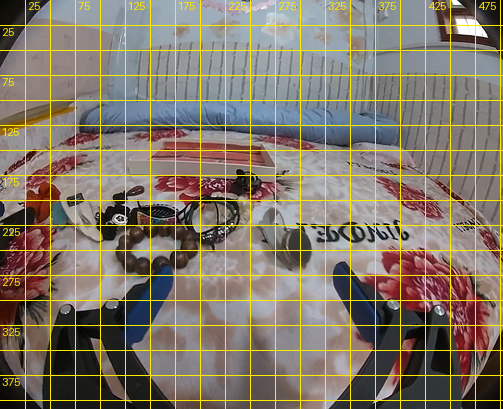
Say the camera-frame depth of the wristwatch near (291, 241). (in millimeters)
It's 209 mm away.

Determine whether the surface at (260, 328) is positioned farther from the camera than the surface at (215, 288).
no

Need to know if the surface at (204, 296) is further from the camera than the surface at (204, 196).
no

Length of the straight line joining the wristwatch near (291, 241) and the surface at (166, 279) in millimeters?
My estimate is 144 mm.

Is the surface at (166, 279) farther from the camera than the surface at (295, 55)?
no

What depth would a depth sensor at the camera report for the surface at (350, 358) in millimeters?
It's 105 mm away.

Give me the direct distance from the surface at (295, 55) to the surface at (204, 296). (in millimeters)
1527 mm or so.

